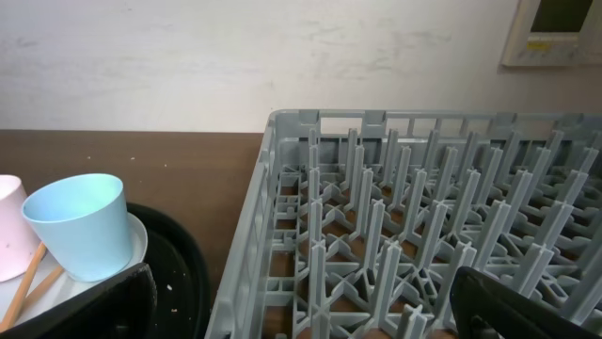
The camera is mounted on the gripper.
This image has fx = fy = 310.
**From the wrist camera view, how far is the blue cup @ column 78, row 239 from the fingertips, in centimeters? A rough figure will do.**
About 25 centimeters.

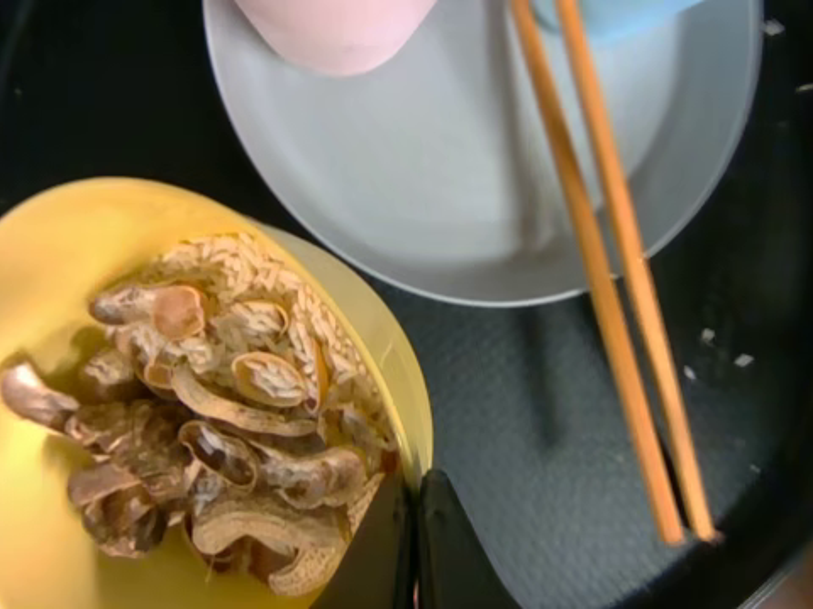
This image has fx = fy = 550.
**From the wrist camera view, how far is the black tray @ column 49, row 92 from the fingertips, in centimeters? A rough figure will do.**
About 18 centimeters.

